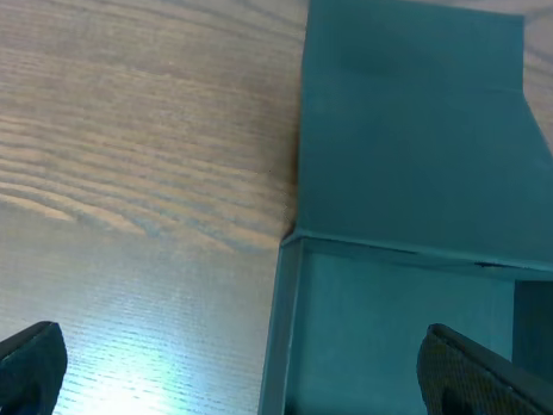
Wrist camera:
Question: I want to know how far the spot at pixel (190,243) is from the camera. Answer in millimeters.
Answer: 317

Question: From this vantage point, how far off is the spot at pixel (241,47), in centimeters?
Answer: 35.1

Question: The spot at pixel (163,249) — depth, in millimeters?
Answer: 314

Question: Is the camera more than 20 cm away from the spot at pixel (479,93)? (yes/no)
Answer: yes

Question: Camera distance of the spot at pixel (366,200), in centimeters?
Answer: 26.9

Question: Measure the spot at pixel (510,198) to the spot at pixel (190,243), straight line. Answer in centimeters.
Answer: 24.3

